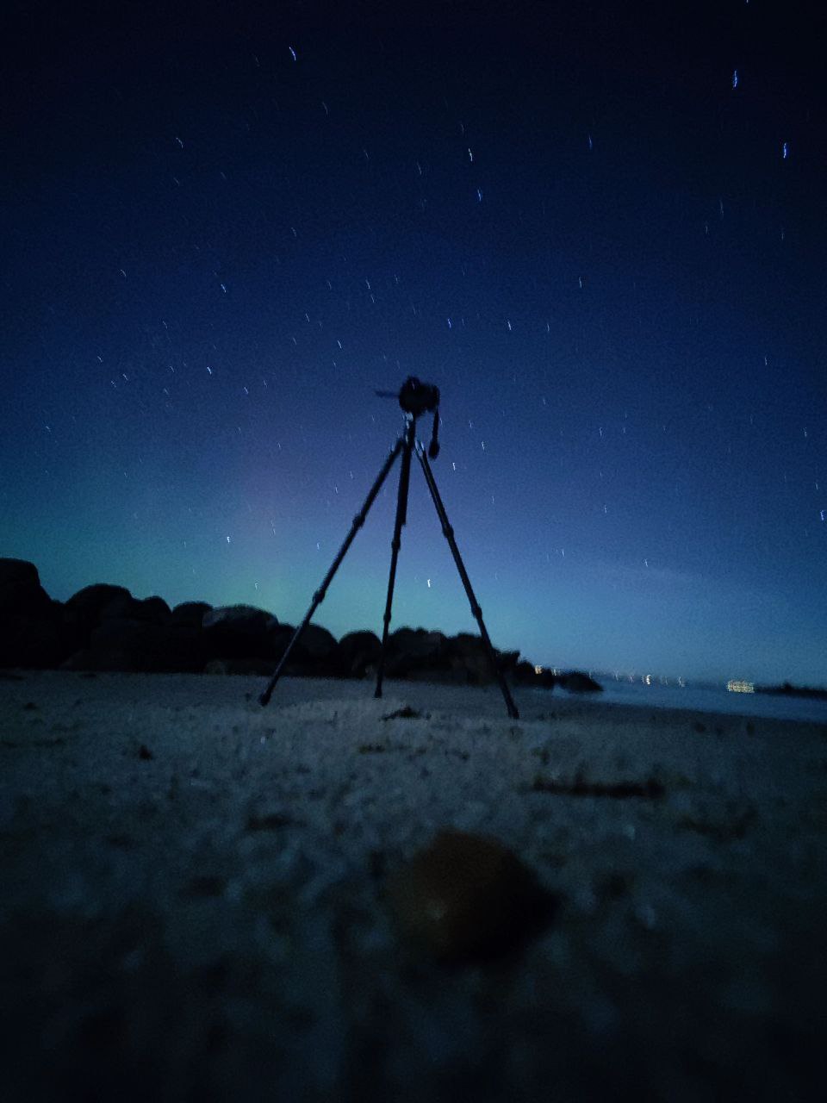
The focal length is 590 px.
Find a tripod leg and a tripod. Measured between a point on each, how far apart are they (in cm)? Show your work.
Tripod leg: at (465, 582), depth ~ 220.0 cm
Tripod: at (401, 445), depth ~ 238.4 cm
Offset in the image plane ~ 59.6 cm
Depth offset = 238.4 - 220.0 = 18.4 cm
Distance = sqrt(offset in the image plane**2 + depth offset**2) = sqrt(59.6**2 + 18.4**2) = 62.4 cm
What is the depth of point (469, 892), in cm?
85.9
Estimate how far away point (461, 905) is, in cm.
84.6
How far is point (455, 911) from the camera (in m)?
0.84
